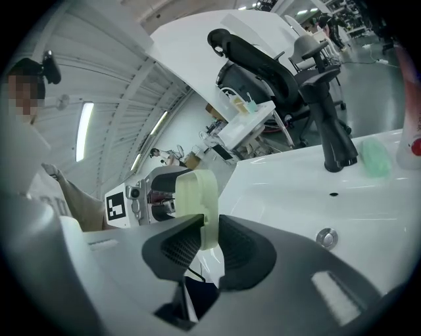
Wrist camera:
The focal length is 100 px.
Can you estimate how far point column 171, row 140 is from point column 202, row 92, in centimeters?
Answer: Best guess: 414.8 cm.
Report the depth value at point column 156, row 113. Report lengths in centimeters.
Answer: 333.0 cm, roughly.
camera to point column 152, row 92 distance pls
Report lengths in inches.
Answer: Its depth is about 90.3 in.
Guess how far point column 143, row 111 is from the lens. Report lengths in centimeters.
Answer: Maybe 261.1 cm.
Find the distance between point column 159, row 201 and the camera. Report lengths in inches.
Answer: 8.9 in or so.
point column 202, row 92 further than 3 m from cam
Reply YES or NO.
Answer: NO.
